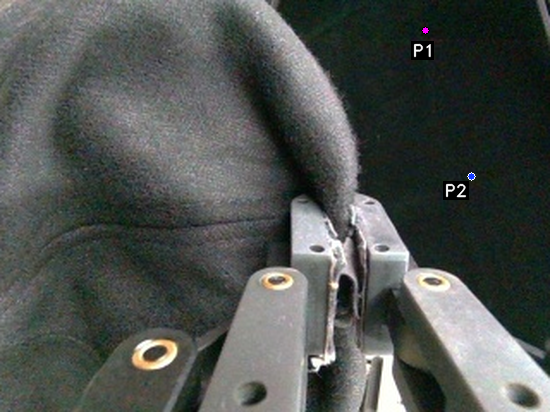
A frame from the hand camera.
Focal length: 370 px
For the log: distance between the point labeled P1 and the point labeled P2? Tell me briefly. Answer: Straight line: 19.0 in.
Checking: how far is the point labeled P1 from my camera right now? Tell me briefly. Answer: Around 45.0 in.
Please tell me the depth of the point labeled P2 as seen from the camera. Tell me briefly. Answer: It's about 43.4 in away.
